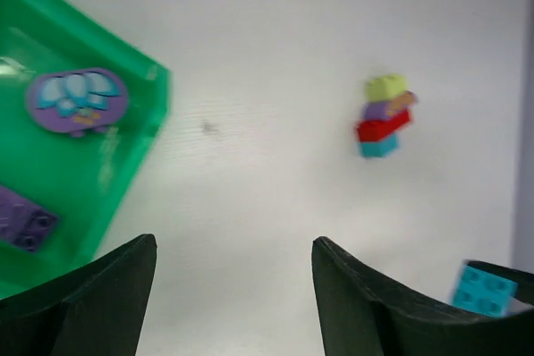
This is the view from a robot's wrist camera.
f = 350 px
**Suppose the planner mirrors the frame horizontally. Which side, left or right, holds the red lego at (371, 131)?**
left

**With y measured upward from the image's bottom edge, which of the cyan-blue lego at (485, 293) or the red lego at (371, 131) comes first when sorting by y descending?**
the red lego

**If a robot mixed up left and right and fetched what it thought was the right one of the red lego at (371, 131) and the cyan-blue lego at (485, 293) in this image, which would it bring, the red lego at (371, 131) or the cyan-blue lego at (485, 293)?**
the red lego

**Would the red lego at (371, 131) need a longer hook than the cyan-blue lego at (485, 293) to pull it in to the camera?**
yes

**If the camera were rotated 180 degrees about its viewing axis, would the cyan-blue lego at (485, 293) appear to the right of the gripper?**
no

